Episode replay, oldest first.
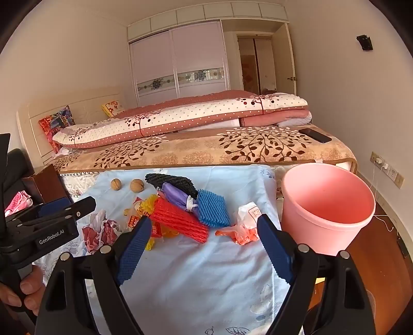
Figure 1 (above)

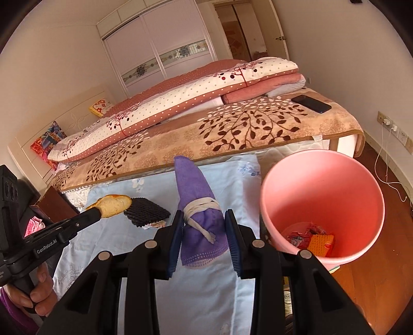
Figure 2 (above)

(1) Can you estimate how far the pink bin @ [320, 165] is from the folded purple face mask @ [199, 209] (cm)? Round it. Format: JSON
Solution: {"value_cm": 28}
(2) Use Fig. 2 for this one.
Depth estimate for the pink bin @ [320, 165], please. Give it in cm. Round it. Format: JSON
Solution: {"value_cm": 26}
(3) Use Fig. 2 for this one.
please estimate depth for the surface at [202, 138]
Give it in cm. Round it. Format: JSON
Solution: {"value_cm": 47}
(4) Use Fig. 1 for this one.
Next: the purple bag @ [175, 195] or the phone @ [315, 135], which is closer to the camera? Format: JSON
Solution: {"value": "purple bag"}
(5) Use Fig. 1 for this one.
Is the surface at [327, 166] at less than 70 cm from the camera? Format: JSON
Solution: {"value": true}
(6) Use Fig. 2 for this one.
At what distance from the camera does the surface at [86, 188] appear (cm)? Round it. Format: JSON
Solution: {"value_cm": 66}
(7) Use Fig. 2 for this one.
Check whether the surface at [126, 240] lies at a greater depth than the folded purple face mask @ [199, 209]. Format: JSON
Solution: {"value": true}
